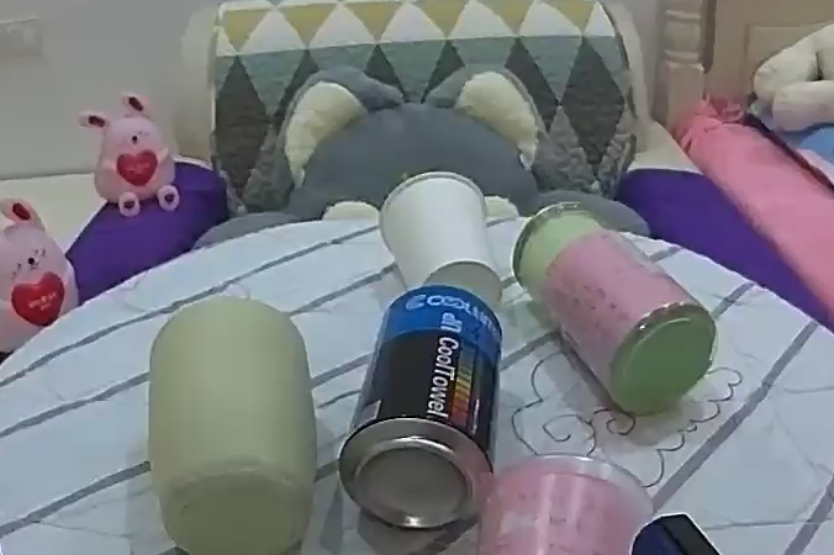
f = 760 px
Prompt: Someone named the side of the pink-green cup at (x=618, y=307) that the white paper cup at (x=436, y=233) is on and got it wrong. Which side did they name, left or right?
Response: Right.

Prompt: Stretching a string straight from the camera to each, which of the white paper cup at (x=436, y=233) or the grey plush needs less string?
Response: The white paper cup.

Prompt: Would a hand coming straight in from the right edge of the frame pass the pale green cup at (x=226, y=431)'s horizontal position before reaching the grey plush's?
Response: No.

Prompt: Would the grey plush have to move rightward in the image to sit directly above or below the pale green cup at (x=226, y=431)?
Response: No.

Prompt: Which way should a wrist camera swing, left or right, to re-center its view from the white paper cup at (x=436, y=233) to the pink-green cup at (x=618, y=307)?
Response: Right.

